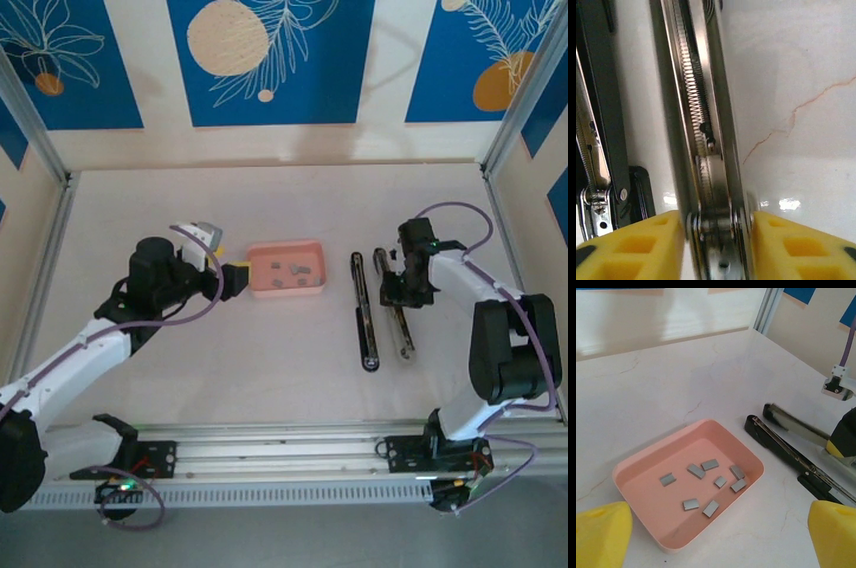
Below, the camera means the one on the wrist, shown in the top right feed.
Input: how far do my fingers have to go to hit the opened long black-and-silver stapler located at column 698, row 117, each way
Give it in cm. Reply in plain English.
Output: Move 0.8 centimeters to the left, 4.1 centimeters up and 1.3 centimeters forward.
